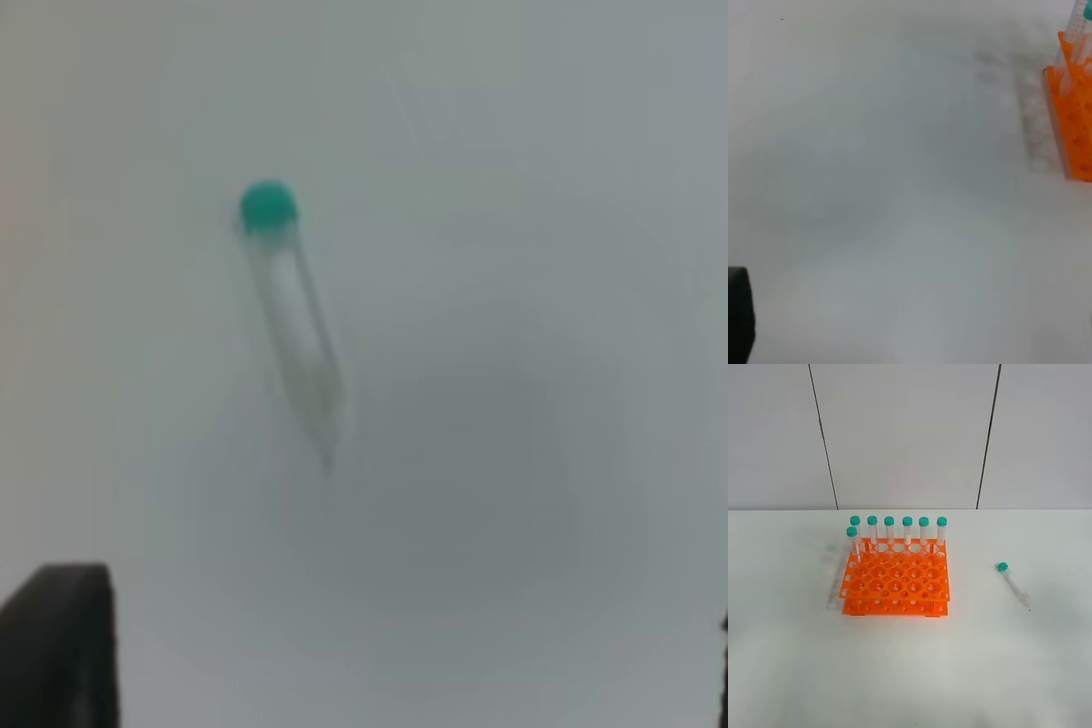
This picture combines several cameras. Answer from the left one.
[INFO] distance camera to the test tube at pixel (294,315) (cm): 52.5
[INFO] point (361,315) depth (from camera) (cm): 52.4
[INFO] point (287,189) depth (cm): 56.0
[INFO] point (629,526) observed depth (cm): 46.1
